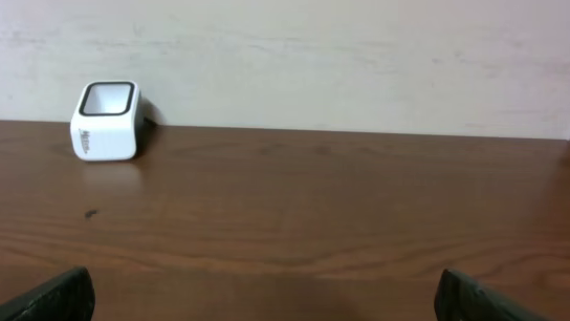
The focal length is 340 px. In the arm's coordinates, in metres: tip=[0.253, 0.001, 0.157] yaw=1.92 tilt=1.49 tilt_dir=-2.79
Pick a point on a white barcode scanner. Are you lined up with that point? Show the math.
White barcode scanner: pixel (109, 120)
Going straight down, the gripper lands: below the picture
Gap right in the picture ≈ -0.217 m
Gap up in the picture ≈ 0.382 m
Picture right, in the arm's axes = (cos(yaw), sin(yaw)) = (cos(1.92), sin(1.92)) = (-0.342, 0.940)
Picture up, in the arm's axes = (-sin(yaw), cos(yaw)) = (-0.940, -0.342)
Move = gap right × picture right + gap up × picture up = -0.217 × (-0.342, 0.940) + 0.382 × (-0.940, -0.342) = (-0.285, -0.335) m
Target = tip + move = (0.253, 0.001) + (-0.285, -0.335) = (-0.032, -0.334) m
Length of the move = √((-0.285)² + (-0.335)²) = 0.440 m
Lined up (within 0.02 m)? 0.440 ≥ 0.02, so no
